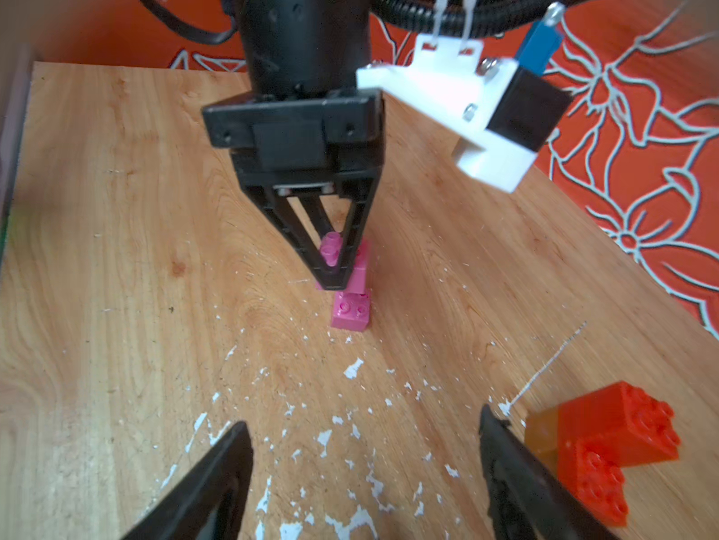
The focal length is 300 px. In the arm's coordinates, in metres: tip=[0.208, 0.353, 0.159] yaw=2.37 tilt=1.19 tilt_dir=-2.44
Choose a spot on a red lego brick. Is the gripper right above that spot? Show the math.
Red lego brick: pixel (616, 419)
Going straight down, the gripper lands at: (313, 492)
Error right in the picture ≈ 0.174 m
Error up in the picture ≈ 0.032 m
Picture right, in the arm's axes = (cos(yaw), sin(yaw)) = (cos(2.37), sin(2.37)) = (-0.717, 0.697)
Picture up, in the arm's axes = (-sin(yaw), cos(yaw)) = (-0.697, -0.717)
Move = error right × picture right + error up × picture up = 0.174 × (-0.717, 0.697) + 0.032 × (-0.697, -0.717) = (-0.147, 0.098) m
Target = tip + move = (0.208, 0.353) + (-0.147, 0.098) = (0.061, 0.451) m
Length of the move = √((-0.147)² + 0.098²) = 0.177 m
Lined up (within 0.02 m)? 0.177 ≥ 0.02, so no
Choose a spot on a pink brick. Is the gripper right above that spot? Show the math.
Pink brick: pixel (349, 317)
Going straight down, the gripper lands at: (313, 492)
Error right in the picture ≈ 0.014 m
Error up in the picture ≈ 0.116 m
Picture right, in the arm's axes = (cos(yaw), sin(yaw)) = (cos(2.37), sin(2.37)) = (-0.717, 0.697)
Picture up, in the arm's axes = (-sin(yaw), cos(yaw)) = (-0.697, -0.717)
Move = error right × picture right + error up × picture up = 0.014 × (-0.717, 0.697) + 0.116 × (-0.697, -0.717) = (-0.091, -0.073) m
Target = tip + move = (0.208, 0.353) + (-0.091, -0.073) = (0.117, 0.280) m
Length of the move = √((-0.091)² + (-0.073)²) = 0.117 m
Lined up (within 0.02 m)? 0.117 ≥ 0.02, so no
